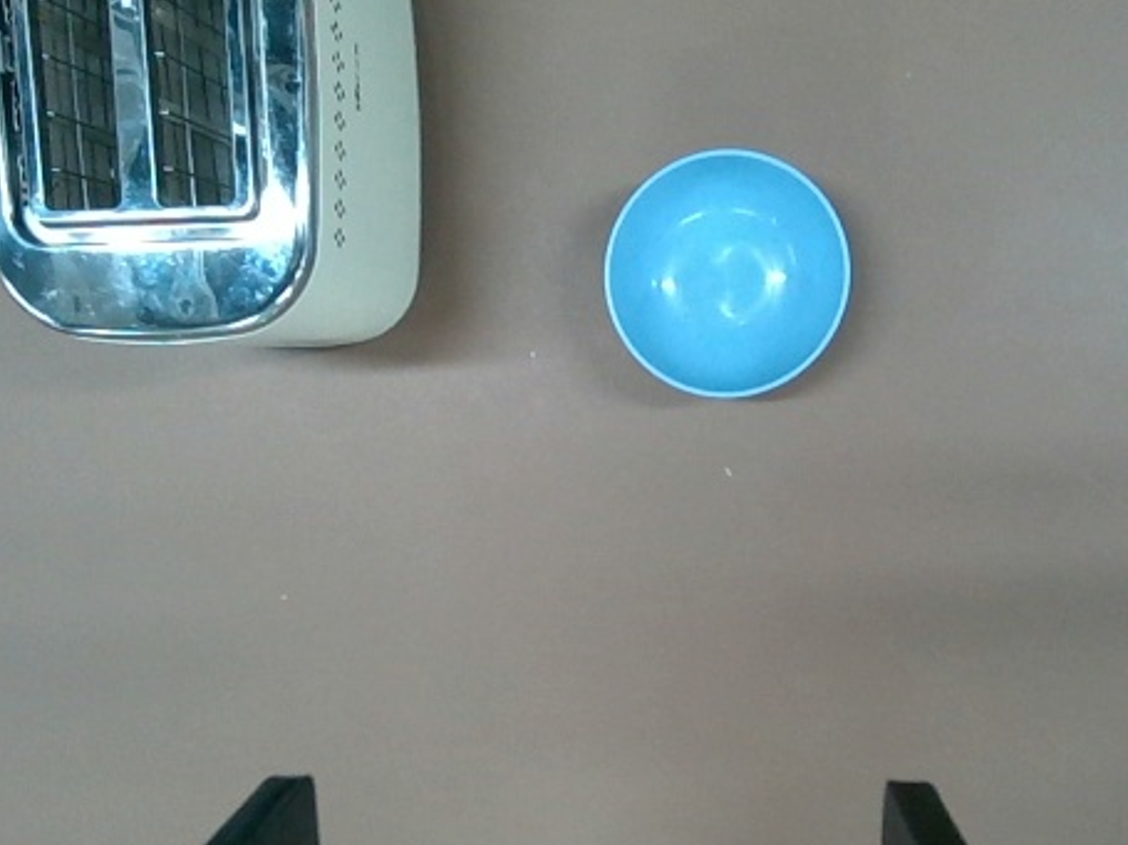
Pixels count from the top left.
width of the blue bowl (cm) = 13.8
